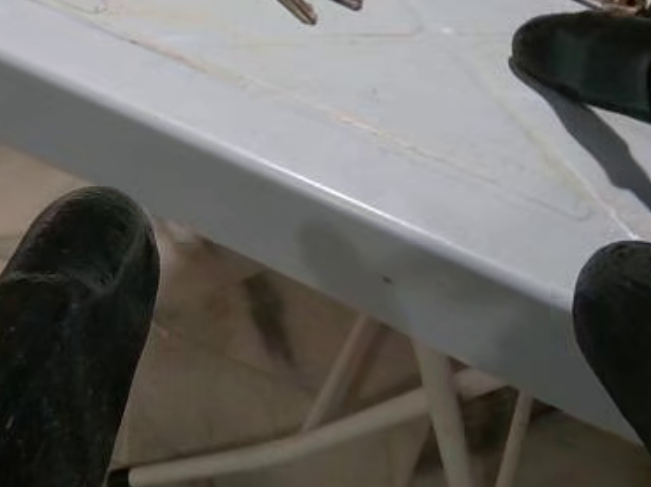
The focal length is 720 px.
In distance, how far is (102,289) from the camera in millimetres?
78

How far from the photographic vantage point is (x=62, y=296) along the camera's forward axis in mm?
71

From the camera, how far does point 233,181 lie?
0.203 meters

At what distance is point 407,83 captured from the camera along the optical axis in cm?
23.4

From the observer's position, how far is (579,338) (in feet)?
0.347

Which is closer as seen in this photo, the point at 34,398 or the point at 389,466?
the point at 34,398

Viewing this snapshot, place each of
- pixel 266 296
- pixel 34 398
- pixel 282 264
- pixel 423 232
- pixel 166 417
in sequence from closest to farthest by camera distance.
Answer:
pixel 34 398 → pixel 423 232 → pixel 282 264 → pixel 166 417 → pixel 266 296

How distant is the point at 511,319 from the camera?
192 millimetres

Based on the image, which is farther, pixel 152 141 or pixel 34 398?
pixel 152 141

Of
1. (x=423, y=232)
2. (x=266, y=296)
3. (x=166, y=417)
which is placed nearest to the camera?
(x=423, y=232)

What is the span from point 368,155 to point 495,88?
62 millimetres

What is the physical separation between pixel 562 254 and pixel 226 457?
2.253ft

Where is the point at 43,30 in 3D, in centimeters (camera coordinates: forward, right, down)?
(22.0, -8.8, -6.7)

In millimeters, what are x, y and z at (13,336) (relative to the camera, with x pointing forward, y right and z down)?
(65, -28, 8)

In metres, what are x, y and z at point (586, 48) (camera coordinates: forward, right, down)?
(0.224, 0.083, -0.063)

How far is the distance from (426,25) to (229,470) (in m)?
0.663

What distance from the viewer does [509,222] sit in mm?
198

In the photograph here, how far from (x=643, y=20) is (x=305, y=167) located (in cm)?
11.6

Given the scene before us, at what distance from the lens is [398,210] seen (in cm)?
19.4

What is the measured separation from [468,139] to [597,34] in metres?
0.053

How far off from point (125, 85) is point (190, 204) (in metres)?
0.040

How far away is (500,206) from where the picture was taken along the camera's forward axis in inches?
7.96

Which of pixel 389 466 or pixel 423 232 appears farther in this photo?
pixel 389 466
